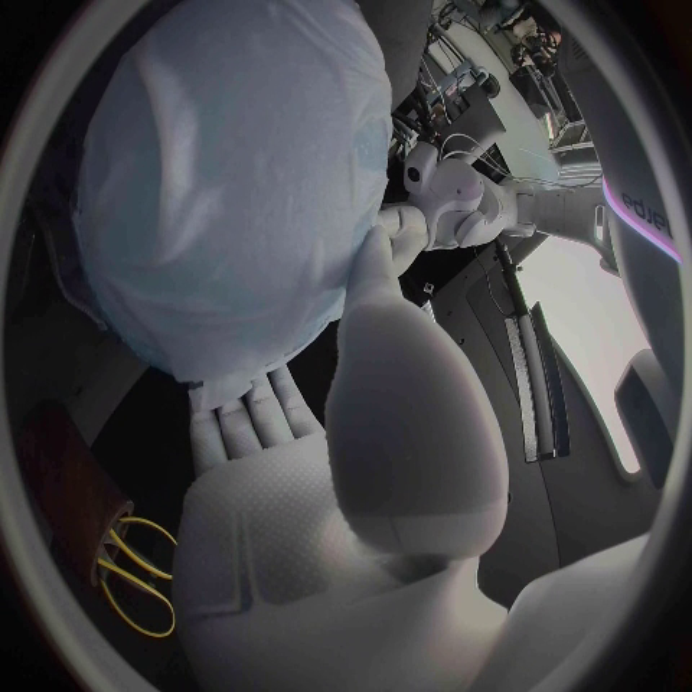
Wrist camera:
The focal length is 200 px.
**Question:** Estimate depth: the spot at (303, 371). [cm] Round it.
**Answer:** 85

